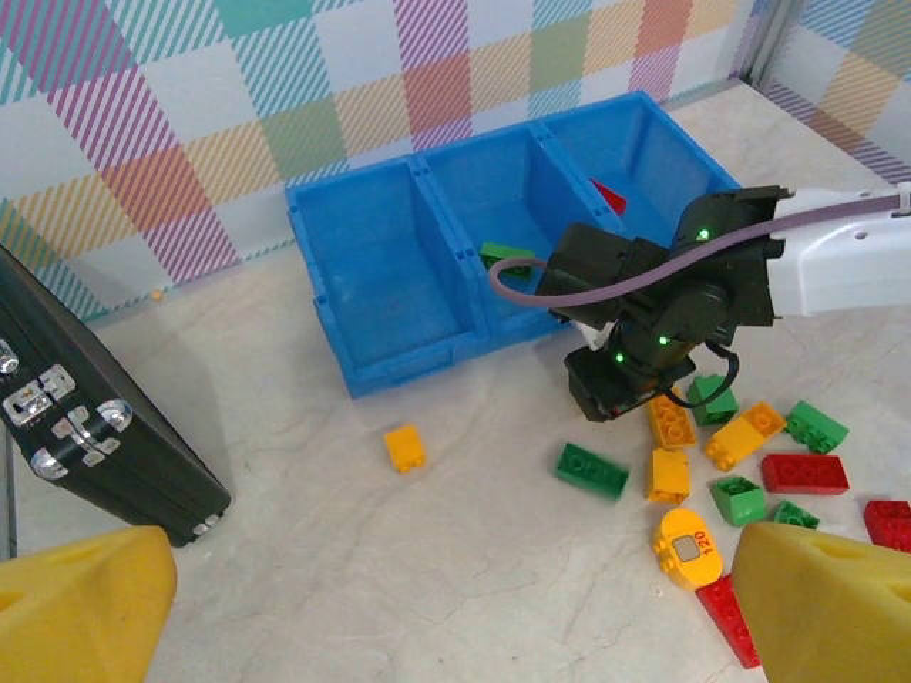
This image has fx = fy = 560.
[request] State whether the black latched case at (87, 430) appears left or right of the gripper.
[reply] Left
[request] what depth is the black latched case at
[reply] 354 mm
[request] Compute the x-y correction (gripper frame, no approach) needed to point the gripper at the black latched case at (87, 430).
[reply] 230 mm to the left / 133 mm down
